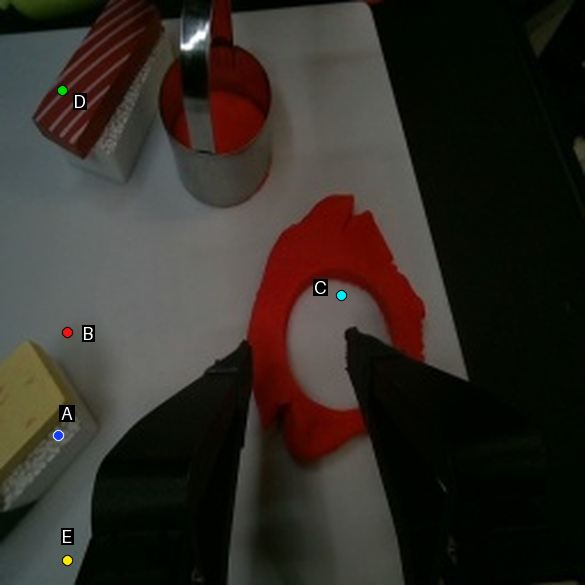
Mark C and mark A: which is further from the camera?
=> mark C
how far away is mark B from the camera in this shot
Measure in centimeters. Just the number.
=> 17.9
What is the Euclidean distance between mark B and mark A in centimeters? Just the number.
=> 4.8
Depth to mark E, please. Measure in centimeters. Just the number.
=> 15.5
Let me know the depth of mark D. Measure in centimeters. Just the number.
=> 17.8
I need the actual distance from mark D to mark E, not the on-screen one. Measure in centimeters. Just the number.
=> 16.7
